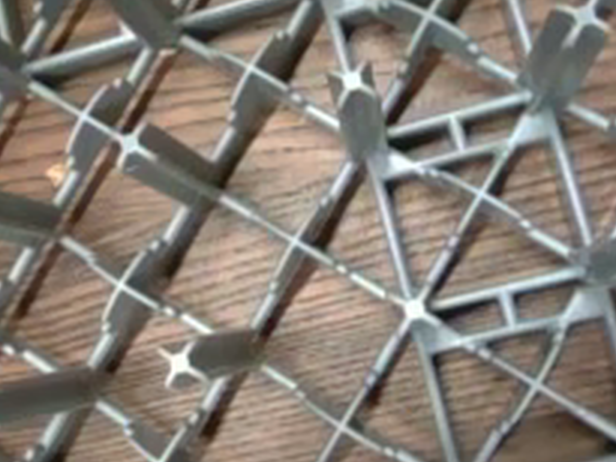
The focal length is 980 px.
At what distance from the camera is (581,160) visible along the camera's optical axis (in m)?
0.30

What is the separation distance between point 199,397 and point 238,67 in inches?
4.11

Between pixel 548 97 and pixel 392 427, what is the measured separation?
10.7cm

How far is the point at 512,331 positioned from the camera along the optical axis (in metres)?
0.29

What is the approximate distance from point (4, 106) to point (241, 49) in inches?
3.21

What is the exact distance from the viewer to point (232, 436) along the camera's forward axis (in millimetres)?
310

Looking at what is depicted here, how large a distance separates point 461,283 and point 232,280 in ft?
0.23

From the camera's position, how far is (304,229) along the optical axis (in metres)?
0.30

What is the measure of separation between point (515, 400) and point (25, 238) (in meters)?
0.15

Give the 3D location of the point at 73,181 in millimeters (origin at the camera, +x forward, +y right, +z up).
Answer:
(310, -76, 16)

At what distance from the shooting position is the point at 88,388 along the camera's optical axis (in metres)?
0.29

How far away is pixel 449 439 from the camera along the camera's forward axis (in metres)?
0.29

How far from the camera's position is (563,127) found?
0.999 feet

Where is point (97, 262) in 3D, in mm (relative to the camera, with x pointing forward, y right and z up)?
(300, -66, -10)

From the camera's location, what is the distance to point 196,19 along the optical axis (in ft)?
1.01

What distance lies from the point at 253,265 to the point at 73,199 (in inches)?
2.50

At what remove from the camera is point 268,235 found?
0.31 m

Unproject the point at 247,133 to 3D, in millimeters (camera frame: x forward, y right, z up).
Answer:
(317, -20, 32)
